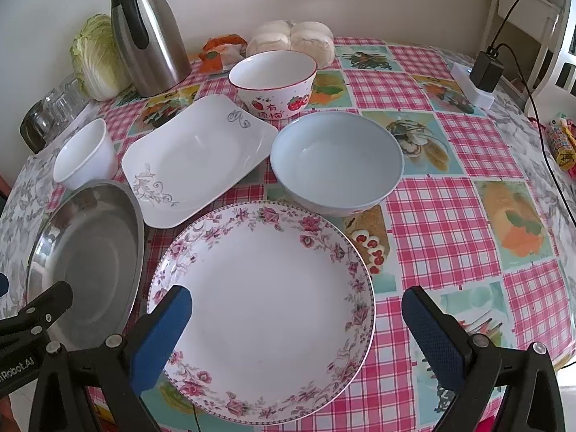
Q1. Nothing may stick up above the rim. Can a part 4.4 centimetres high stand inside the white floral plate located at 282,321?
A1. no

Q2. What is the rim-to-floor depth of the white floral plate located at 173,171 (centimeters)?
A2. approximately 2.3 centimetres

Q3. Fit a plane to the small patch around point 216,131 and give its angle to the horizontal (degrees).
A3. approximately 9°

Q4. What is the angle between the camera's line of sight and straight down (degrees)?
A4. approximately 30°

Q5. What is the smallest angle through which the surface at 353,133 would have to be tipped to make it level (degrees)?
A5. approximately 46°

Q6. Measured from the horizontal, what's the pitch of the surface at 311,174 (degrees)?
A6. approximately 10°

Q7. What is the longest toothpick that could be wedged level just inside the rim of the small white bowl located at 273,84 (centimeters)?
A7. approximately 10.5 centimetres

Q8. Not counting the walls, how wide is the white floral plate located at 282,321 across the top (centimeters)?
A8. approximately 17.0 centimetres

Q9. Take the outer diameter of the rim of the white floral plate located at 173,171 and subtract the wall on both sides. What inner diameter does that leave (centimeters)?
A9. approximately 17.8 centimetres

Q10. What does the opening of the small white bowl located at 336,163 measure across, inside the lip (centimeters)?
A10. approximately 10.7 centimetres

